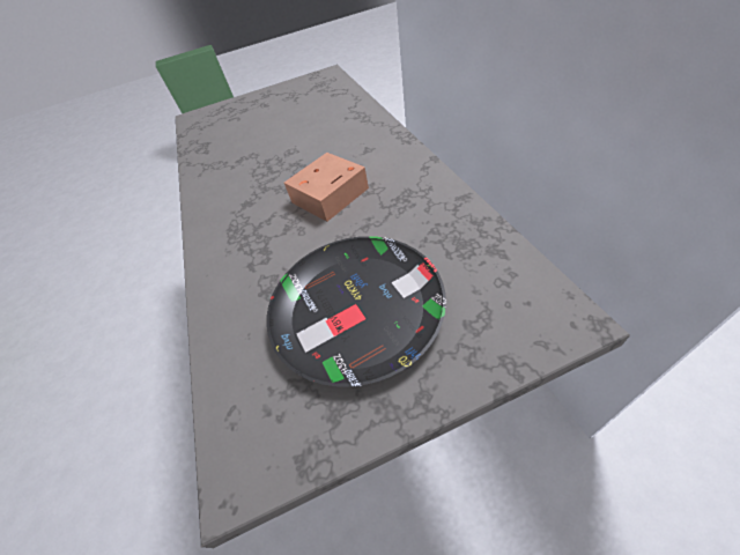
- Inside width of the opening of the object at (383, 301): 244 mm
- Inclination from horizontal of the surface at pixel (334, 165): 0 deg
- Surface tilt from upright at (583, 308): 90 deg
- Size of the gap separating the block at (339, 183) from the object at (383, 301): 80 mm
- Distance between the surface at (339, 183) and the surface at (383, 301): 248 mm
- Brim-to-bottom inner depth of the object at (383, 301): 19 mm
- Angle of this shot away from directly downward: 40 deg
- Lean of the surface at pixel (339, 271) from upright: 90 deg
